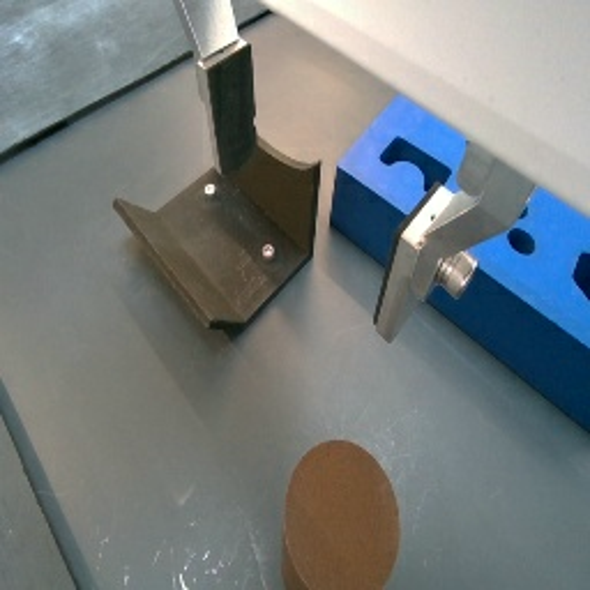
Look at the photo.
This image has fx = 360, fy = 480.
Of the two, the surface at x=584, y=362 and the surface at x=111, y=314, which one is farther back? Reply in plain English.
It would be the surface at x=111, y=314.
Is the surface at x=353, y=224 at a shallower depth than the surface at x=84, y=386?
No.
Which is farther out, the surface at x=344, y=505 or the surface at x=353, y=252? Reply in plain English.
Looks like the surface at x=353, y=252.
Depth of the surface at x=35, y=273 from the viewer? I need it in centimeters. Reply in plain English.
29.3 cm, roughly.
